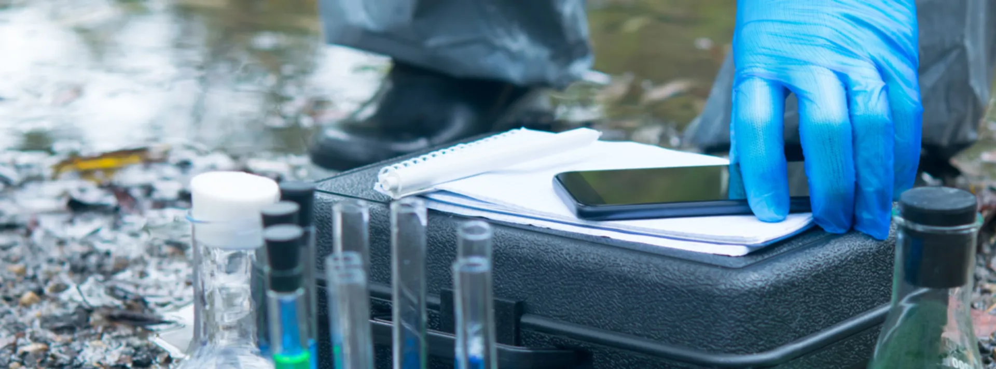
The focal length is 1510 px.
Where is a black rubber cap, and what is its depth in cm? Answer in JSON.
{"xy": [938, 206], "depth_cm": 61.5}
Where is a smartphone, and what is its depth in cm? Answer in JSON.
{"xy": [663, 193], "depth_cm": 77.7}
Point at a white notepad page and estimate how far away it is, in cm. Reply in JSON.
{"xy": [549, 211], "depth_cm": 76.5}
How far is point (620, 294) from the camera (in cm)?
71.3
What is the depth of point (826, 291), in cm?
73.0
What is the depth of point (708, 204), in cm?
76.1
